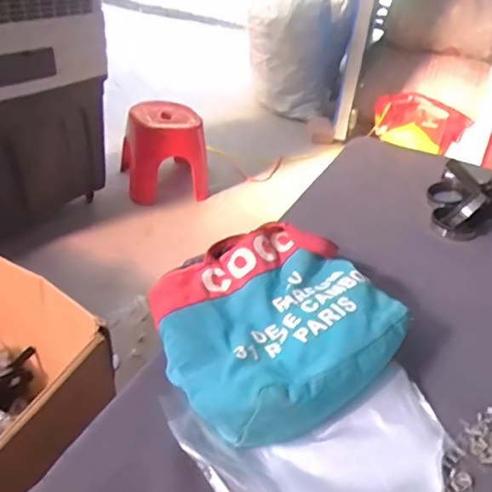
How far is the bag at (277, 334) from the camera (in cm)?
51.0
